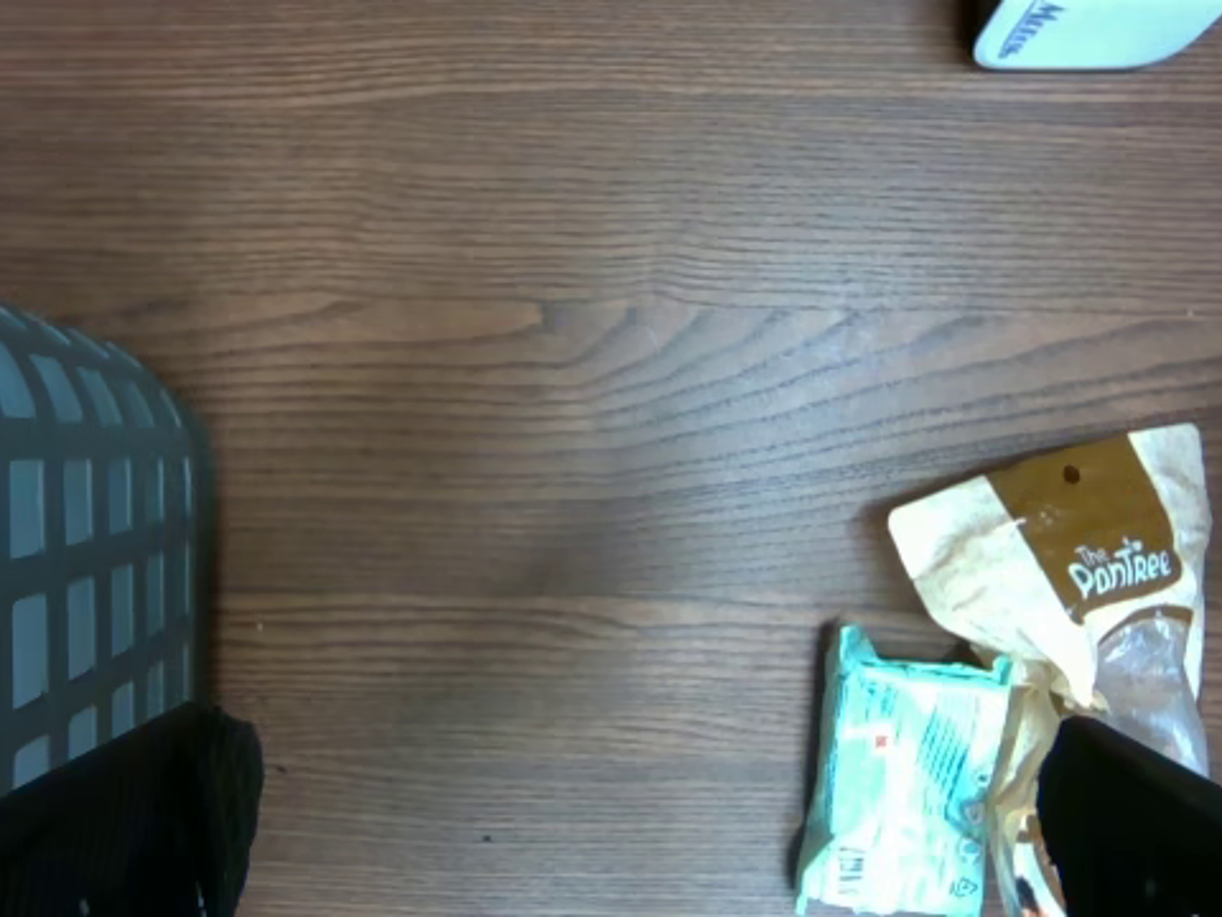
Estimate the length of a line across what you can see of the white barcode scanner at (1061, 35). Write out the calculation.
Actual span ≈ 8.5 cm
Edges: (978, 35), (1197, 35)
Span in the image = 1197 − 978 = 219 px
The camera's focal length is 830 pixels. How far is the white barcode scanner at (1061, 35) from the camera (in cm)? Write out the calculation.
Distance = focal length × actual span / span in the image = 830 × 8.5 / 219 = 32.2 cm
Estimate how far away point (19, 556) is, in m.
0.198
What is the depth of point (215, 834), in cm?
9.2
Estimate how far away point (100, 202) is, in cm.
33.7
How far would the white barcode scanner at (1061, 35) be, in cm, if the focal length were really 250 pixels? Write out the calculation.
Distance = focal length × actual span / span in the image = 250 × 8.5 / 219 = 9.7 cm
